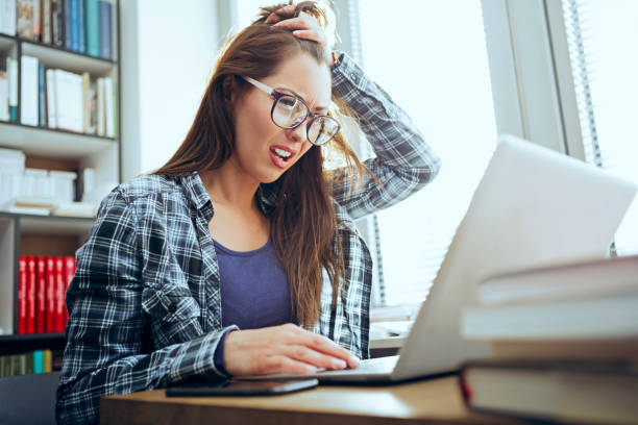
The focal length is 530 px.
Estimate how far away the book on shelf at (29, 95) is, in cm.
226.6
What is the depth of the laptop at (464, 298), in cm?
42.2
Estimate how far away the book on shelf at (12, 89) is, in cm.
220.9
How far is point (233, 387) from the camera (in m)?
0.465
